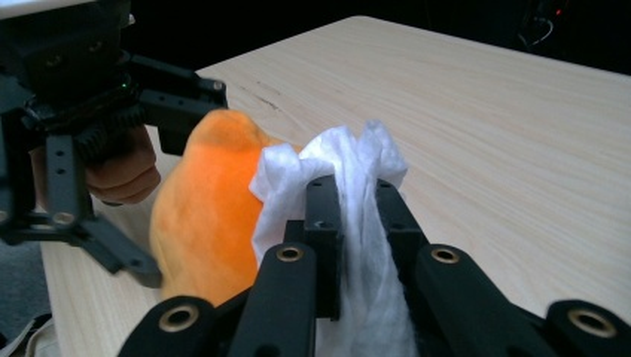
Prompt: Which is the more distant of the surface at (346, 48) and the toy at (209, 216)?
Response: surface at (346, 48)

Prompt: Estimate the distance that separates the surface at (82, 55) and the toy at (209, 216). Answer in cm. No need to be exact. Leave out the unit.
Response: 11

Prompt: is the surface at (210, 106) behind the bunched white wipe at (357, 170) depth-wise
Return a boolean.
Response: true

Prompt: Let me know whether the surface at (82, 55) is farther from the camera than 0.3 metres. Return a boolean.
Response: false

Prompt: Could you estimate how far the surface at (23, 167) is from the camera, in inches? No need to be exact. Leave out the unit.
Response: 6

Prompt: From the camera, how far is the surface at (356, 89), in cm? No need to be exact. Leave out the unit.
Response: 42

